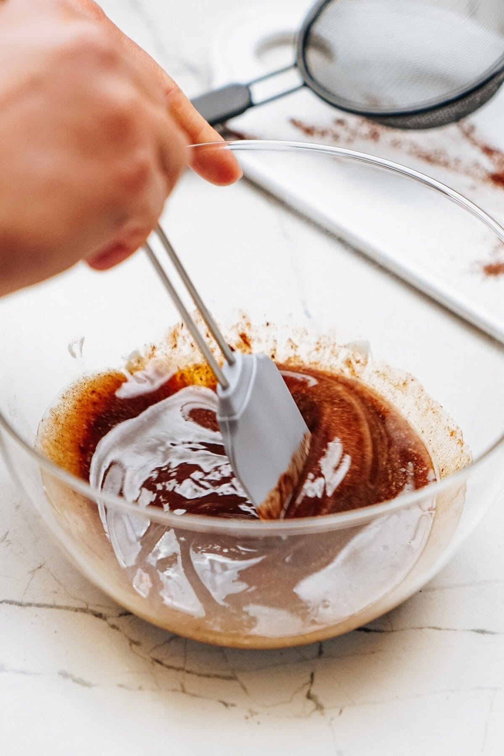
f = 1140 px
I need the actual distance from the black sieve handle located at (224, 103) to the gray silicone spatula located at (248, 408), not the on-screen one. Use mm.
Around 321mm.
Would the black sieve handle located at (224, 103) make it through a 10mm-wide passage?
No.
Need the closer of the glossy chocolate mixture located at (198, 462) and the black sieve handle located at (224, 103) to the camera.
The glossy chocolate mixture, I think.
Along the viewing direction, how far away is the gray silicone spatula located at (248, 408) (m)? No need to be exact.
0.51m or so.
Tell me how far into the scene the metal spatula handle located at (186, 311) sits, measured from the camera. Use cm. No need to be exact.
I'd say 50cm.
